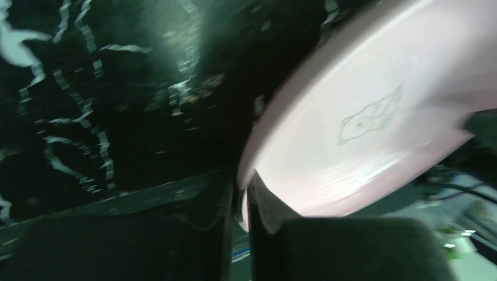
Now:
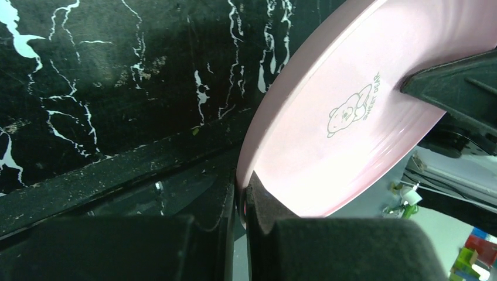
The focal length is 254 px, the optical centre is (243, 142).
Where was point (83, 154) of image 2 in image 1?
[90, 190]
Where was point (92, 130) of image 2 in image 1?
[106, 164]
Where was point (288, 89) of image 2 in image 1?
moved
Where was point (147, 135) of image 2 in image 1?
[178, 171]
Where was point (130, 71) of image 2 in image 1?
[168, 92]
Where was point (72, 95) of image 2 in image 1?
[83, 120]
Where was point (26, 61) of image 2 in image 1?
[17, 71]
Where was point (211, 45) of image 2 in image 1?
[288, 64]
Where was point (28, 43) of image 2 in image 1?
[24, 43]
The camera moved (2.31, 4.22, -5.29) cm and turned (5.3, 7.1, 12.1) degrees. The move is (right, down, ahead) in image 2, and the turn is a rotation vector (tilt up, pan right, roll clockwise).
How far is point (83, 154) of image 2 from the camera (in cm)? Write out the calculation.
In image 1: (90, 190)
Lens distortion: small
Corrected for the turn = (90, 190) rotated by (-5.3, -7.1, -12.1) degrees = (56, 259)
Shift in y = 259 - 154 = 105 px
Pixels from centre = 259 - 142 = 117 px
Depth = (focal length · move down - pixels from centre · move ahead) / shift = (254 · 4.22 - 117 · (-5.29)) / 105 = (1071.88 - (-618.93)) / 105 = 1690.81 / 105 = 16.1 cm
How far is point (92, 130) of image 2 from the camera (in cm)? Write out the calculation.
In image 1: (106, 164)
Lens distortion: small
Corrected for the turn = (106, 164) rotated by (-5.3, -7.1, -12.1) degrees = (71, 225)
Shift in y = 225 - 130 = 95 px
Pixels from centre = 225 - 142 = 83 px
Depth = (focal length · move down - pixels from centre · move ahead) / shift = (254 · 4.22 - 83 · (-5.29)) / 95 = (1071.88 - (-439.07)) / 95 = 1510.95 / 95 = 15.9 cm
